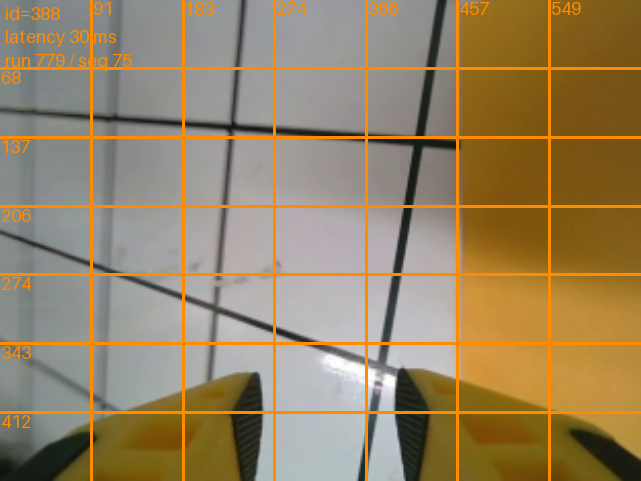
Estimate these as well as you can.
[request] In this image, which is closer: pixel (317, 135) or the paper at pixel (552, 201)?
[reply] The paper at pixel (552, 201)
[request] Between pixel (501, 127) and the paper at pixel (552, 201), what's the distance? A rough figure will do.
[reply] Around 0.03 metres
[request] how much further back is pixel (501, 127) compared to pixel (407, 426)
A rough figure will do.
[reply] Around 0.06 metres
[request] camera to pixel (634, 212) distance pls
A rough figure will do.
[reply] Around 0.13 metres
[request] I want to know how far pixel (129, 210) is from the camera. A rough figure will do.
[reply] Around 0.25 metres
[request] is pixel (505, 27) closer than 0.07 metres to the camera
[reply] No
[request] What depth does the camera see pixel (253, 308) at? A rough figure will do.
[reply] Around 0.21 metres
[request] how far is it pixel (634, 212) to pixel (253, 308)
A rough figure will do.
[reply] Around 0.17 metres
